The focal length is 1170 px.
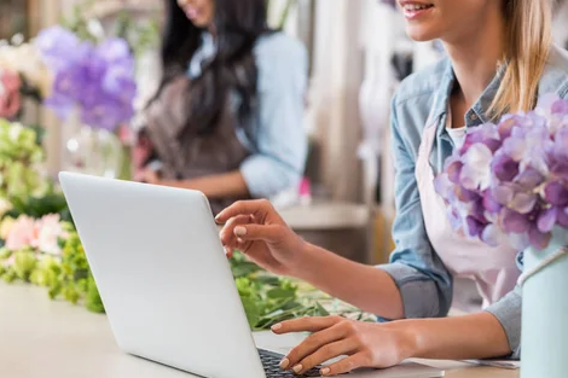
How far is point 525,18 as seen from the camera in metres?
1.61

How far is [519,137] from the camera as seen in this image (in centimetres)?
94

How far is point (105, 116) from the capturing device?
9.45 ft

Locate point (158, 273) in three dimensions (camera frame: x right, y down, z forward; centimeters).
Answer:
(-14, 9, 130)

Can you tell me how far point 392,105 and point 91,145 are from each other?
127 cm

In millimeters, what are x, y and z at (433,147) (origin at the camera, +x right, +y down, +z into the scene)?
(219, -60, 1717)

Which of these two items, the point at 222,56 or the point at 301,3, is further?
the point at 301,3

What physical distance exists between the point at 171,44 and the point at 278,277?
1.57m

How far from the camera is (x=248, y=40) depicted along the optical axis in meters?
3.30

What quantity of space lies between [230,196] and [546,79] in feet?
6.12

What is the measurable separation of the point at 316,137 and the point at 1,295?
2.86 meters

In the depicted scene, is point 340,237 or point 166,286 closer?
point 166,286

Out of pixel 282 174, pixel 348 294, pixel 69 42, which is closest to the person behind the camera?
pixel 348 294

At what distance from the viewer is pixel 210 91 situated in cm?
329

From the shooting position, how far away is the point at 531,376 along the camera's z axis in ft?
3.39

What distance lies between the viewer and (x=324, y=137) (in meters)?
4.66

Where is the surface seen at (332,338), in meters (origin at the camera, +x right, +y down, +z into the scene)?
(0.05, 0.17, 1.29)

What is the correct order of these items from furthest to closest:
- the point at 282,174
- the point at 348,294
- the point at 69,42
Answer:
1. the point at 282,174
2. the point at 69,42
3. the point at 348,294

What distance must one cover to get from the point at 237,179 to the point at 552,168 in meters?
2.42

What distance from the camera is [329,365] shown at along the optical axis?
129 cm

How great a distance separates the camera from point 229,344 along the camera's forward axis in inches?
47.9

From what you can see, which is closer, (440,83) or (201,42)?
(440,83)

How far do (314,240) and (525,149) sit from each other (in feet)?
11.3
